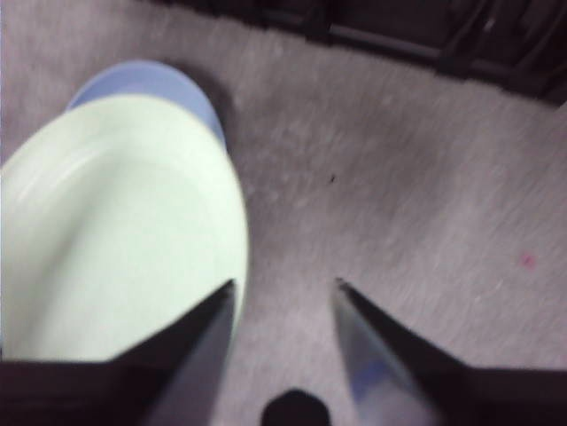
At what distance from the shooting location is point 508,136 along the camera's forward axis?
302 mm

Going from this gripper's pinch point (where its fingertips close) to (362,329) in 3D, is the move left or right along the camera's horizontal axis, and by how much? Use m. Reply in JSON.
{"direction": "right", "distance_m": 0.017}

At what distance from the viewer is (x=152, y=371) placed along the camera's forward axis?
0.216 ft

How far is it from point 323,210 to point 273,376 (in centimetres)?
15.4

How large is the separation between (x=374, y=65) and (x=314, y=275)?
184 mm

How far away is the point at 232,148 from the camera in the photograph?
0.372 m

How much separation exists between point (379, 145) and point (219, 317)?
0.258 m

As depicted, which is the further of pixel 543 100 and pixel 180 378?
pixel 543 100

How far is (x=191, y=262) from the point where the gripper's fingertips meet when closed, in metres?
0.115

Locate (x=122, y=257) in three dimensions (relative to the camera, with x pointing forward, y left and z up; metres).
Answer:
(0.243, 0.102, -0.028)

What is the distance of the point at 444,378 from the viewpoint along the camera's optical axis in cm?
6.5

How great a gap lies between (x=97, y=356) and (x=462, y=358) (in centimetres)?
25.8

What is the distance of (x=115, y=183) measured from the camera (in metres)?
0.254

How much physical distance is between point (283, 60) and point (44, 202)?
0.728 feet

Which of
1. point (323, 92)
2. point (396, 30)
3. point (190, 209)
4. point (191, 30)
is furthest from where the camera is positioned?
point (191, 30)

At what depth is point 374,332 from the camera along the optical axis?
0.311 ft

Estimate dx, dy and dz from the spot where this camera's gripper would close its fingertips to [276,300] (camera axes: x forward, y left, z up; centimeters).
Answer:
(23.3, 1.3, -5.0)

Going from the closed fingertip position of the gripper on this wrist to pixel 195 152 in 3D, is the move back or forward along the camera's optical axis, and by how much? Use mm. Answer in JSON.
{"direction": "forward", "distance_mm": 99}

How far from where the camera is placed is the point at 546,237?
0.294 metres

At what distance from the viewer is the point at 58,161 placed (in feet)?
0.860

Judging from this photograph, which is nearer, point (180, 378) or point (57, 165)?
point (180, 378)

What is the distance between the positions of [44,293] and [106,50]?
0.902ft

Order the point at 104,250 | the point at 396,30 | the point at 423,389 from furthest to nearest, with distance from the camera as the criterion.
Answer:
1. the point at 396,30
2. the point at 104,250
3. the point at 423,389

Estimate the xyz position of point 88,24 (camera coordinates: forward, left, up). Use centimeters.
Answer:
(42.3, 21.3, 19.7)

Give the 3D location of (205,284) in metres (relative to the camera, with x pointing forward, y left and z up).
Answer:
(0.217, 0.046, -0.040)

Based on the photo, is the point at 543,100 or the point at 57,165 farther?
the point at 543,100

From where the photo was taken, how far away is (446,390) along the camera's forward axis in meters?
0.063
